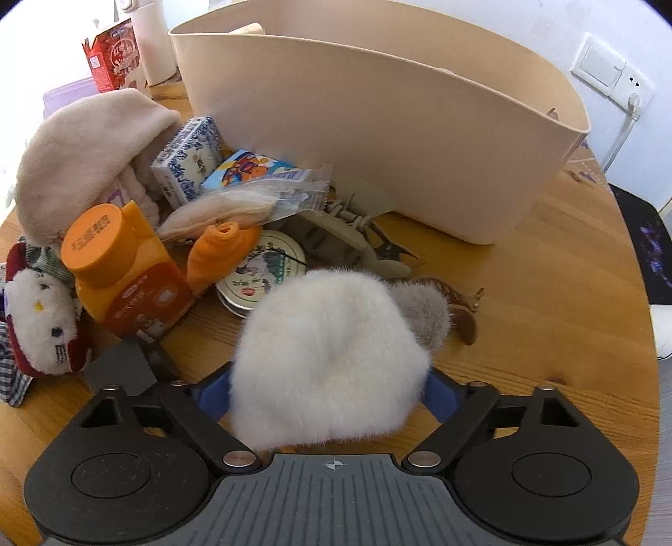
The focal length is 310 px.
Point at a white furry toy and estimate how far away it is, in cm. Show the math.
Pixel: (332, 363)
Opposite edges: (234, 366), (419, 344)
Size in pixels = √((419 - 234)² + (366 - 344)²) = 186 px
True size ≈ 7.0 cm
Depth = focal length × true size / size in pixels = 310 × 7.0 / 186 = 11.7 cm
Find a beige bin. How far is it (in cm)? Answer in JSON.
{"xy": [418, 103], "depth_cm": 12.2}
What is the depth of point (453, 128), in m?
0.126
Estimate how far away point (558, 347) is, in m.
0.172
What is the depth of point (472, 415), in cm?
7.1
